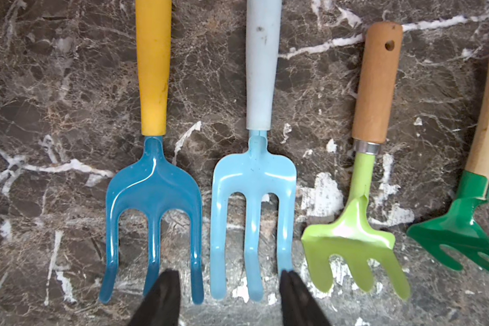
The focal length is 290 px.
If the gripper were to line up with the light blue fork at (256, 172), would it shift left or right?
Going by the photo, right.
distance from camera to the light blue fork at (256, 172), in m?
0.214 m.
